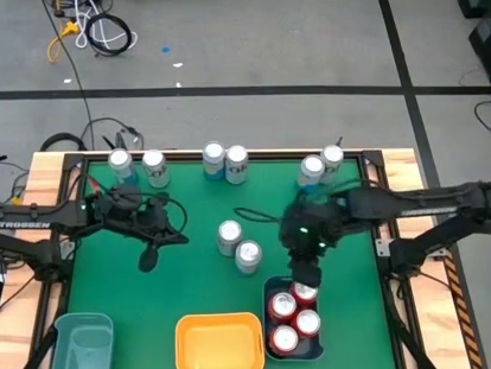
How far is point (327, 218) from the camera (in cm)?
69.2
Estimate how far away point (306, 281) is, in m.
0.753
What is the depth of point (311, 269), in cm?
76.1
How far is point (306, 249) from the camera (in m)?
0.787
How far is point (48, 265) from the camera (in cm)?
89.4
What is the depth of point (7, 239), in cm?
82.2
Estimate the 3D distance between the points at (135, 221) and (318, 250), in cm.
39.6
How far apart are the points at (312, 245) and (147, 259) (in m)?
0.348
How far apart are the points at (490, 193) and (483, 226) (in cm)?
6.7
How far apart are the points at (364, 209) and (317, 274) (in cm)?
17.9
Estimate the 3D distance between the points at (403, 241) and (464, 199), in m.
0.281
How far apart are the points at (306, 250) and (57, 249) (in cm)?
59.5
